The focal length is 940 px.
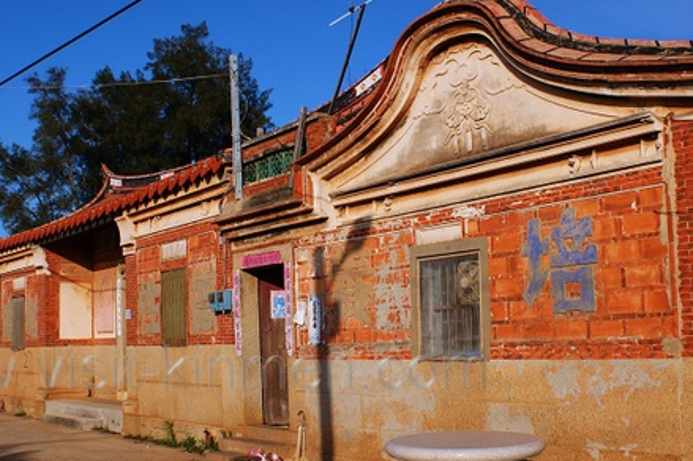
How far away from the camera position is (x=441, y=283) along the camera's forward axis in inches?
430

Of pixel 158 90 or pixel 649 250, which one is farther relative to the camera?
pixel 158 90

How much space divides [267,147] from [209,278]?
2664 mm

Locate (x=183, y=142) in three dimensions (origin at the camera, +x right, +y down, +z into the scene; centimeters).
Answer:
(-779, -420, 4495)

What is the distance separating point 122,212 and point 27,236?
6.18m

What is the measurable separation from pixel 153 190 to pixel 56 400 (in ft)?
27.8

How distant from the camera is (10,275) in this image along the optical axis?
26.0m

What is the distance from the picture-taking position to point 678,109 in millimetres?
8307

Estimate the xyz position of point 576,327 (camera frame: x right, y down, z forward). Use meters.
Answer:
(2.22, 0.94, 9.07)

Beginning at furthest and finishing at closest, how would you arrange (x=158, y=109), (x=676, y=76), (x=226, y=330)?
(x=158, y=109) > (x=226, y=330) > (x=676, y=76)

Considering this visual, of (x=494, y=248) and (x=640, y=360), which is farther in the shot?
(x=494, y=248)

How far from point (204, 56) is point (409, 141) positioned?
38.6 metres

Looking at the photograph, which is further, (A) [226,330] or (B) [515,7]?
(A) [226,330]

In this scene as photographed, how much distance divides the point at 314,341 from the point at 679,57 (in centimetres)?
656

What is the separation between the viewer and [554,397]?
9210 millimetres

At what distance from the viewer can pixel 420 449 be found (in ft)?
25.9

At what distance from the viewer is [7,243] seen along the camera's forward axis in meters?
25.2

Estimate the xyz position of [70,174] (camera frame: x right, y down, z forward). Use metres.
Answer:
(-14.33, -2.91, 48.60)

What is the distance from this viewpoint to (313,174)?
1289 cm

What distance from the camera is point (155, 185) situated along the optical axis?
55.7 feet

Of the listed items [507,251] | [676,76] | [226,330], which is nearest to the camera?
[676,76]

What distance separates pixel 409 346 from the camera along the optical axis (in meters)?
11.2

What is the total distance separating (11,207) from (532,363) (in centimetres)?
4476
